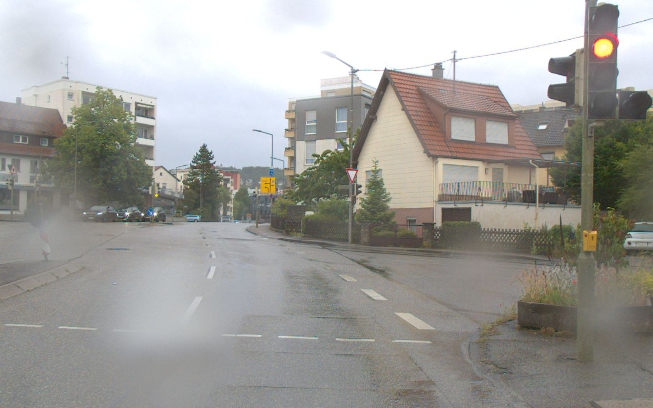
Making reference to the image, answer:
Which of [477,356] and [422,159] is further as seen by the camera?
[422,159]

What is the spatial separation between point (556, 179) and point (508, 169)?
9432mm

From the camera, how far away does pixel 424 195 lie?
3475 cm

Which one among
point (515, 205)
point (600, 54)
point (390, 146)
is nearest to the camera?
point (600, 54)

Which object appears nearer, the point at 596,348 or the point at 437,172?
the point at 596,348

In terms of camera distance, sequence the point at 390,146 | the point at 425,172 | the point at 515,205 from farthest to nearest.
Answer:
the point at 390,146 > the point at 425,172 > the point at 515,205

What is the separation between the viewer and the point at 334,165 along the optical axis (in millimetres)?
43210

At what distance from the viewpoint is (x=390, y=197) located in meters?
37.3

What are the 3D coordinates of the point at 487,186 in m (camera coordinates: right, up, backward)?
(8.55, 0.91, -35.63)

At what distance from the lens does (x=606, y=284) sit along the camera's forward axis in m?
8.24

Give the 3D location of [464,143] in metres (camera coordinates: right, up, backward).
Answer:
(7.33, 3.05, -35.53)

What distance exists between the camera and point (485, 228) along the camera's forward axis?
31406mm

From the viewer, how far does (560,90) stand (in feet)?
22.8

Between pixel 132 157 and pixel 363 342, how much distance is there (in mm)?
71135

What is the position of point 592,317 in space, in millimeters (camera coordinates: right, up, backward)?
(2684, -1088, -6739)

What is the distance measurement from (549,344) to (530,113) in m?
56.6

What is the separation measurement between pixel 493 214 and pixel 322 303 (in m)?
22.0

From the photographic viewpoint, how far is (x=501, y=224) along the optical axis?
3200 cm

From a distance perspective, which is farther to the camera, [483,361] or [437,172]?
[437,172]

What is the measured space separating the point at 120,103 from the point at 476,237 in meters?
54.7

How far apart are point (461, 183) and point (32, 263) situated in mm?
23983

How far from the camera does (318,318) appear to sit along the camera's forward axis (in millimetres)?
9788

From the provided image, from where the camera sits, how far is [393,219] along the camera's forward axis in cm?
3694
